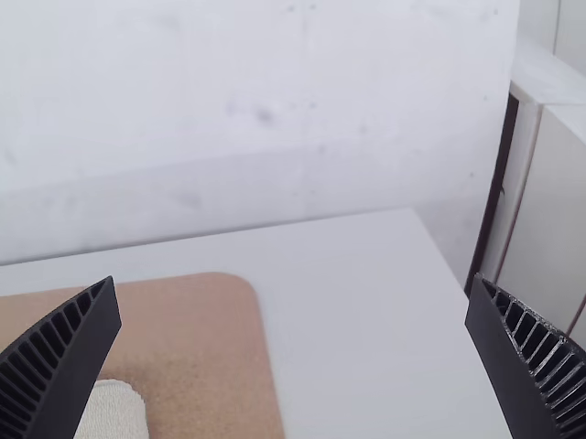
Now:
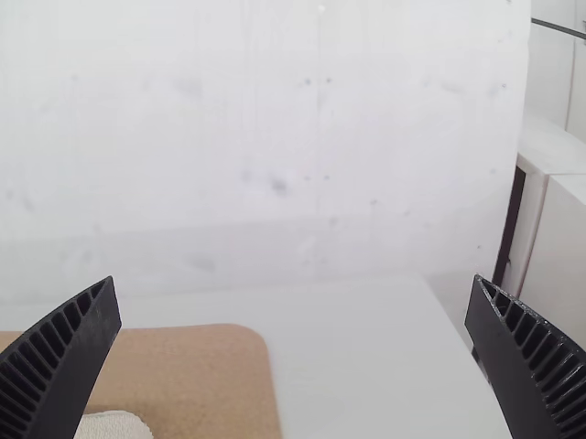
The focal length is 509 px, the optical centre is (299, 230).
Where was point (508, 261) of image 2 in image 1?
[502, 190]
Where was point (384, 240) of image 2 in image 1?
[373, 168]
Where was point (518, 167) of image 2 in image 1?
[511, 95]
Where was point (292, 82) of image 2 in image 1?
[275, 12]
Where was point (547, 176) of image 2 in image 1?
[541, 106]
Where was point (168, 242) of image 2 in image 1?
[151, 180]
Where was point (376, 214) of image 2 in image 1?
[365, 142]
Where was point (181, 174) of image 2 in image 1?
[162, 110]
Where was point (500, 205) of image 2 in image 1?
[493, 133]
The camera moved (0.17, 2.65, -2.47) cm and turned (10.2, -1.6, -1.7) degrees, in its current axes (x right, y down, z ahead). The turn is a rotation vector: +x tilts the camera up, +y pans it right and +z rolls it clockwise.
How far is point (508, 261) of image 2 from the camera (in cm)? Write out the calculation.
Same point in image 1: (502, 190)
Lens distortion: too large to triangulate
Depth by eye ≈ 80.1 cm
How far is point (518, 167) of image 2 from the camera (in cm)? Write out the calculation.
Same point in image 1: (511, 95)
Lens distortion: too large to triangulate
Depth by eye ≈ 73.1 cm
